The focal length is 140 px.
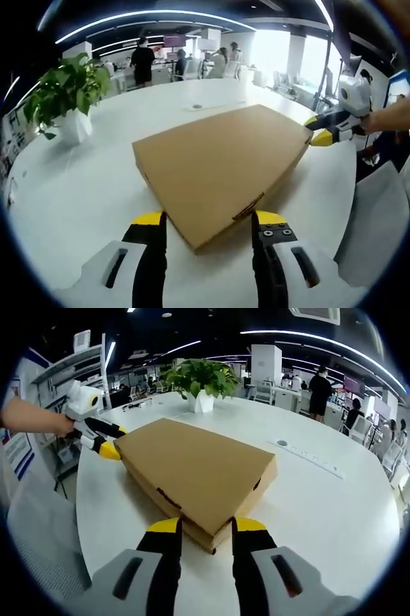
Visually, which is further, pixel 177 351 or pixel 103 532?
pixel 177 351

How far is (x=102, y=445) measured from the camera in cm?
18.6

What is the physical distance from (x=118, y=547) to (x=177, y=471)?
16.7cm

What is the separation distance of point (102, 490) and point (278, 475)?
1.397 ft

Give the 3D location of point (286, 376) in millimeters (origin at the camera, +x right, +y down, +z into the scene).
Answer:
(3715, -3799, 4464)

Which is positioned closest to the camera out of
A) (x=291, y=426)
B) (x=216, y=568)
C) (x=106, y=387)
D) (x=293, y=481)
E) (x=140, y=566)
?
(x=140, y=566)

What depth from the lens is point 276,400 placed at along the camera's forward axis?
8.232 ft

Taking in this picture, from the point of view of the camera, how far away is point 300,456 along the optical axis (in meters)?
0.337

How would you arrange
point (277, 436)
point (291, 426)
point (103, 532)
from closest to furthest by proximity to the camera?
point (103, 532) → point (277, 436) → point (291, 426)

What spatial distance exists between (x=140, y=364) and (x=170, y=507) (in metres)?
7.204

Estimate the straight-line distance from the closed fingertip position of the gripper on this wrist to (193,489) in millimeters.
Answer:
35

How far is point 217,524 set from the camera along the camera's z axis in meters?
0.104

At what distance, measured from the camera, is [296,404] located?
2327 millimetres

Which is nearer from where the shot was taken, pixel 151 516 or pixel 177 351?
pixel 151 516

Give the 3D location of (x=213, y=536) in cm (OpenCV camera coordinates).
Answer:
(0.7, 6.3, 9.8)

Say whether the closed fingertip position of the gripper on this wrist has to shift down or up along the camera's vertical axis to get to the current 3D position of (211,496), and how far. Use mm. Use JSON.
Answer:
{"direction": "up", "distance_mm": 19}

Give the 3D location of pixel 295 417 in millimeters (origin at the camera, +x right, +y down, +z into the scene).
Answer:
(557, -262, 675)

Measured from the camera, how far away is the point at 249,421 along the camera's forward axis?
568mm

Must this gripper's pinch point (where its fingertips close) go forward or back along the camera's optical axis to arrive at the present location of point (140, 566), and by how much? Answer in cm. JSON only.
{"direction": "back", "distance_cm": 8.2}

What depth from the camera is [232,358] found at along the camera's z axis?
4960 millimetres

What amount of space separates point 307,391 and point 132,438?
10.273ft

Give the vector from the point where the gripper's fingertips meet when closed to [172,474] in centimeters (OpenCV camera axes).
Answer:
(-5.0, -3.8, 3.0)

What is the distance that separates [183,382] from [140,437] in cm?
46.1

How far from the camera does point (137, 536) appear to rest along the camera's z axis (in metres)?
0.174

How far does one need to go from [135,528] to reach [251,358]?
6098 millimetres

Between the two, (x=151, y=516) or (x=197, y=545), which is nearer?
(x=197, y=545)

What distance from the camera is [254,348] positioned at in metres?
3.773
